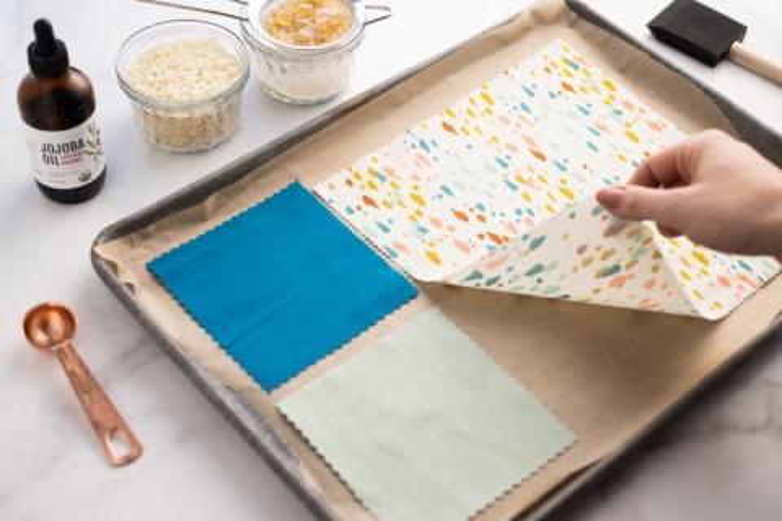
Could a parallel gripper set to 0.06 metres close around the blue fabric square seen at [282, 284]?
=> No.
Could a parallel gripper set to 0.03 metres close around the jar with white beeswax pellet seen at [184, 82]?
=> No.
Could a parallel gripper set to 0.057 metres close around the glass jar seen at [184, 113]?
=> No.
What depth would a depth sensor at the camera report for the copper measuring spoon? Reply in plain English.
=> The depth at the copper measuring spoon is 0.753 metres.
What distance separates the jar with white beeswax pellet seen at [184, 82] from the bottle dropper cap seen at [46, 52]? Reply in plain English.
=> In the real scene, the jar with white beeswax pellet seen at [184, 82] and the bottle dropper cap seen at [46, 52] are separated by 0.106 metres, point to point.
